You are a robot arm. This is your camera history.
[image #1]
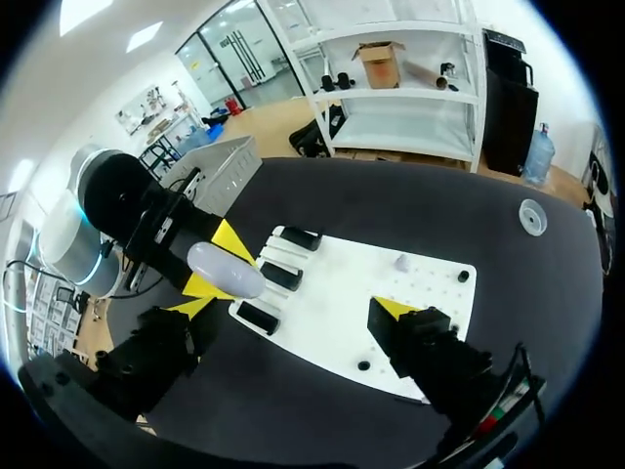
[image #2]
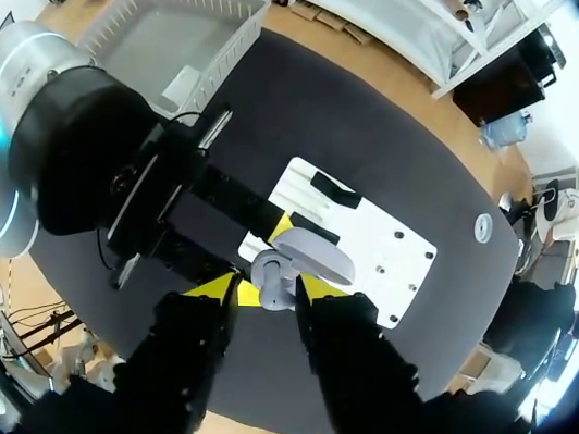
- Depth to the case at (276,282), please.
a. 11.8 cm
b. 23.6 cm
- a. 11.8 cm
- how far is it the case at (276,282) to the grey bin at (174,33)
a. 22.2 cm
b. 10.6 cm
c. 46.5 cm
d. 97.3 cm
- c. 46.5 cm
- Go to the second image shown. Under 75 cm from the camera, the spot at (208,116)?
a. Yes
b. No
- a. Yes
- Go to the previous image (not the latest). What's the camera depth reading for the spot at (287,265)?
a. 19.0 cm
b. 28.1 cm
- b. 28.1 cm
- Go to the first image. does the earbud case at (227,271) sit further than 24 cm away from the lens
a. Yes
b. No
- b. No
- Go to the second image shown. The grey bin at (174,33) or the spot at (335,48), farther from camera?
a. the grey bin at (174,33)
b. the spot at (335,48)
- b. the spot at (335,48)
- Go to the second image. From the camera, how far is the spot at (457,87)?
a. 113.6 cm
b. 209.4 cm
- a. 113.6 cm
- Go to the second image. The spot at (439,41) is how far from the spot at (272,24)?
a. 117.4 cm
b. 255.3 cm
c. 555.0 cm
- a. 117.4 cm
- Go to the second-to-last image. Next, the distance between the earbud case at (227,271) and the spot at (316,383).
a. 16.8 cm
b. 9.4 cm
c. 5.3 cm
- a. 16.8 cm
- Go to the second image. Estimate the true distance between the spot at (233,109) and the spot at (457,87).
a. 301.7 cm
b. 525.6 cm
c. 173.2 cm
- c. 173.2 cm
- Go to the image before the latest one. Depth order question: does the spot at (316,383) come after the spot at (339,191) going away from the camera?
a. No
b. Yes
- a. No
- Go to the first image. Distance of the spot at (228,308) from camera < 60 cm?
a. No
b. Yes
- b. Yes
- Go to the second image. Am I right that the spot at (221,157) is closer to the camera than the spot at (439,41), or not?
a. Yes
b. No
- a. Yes
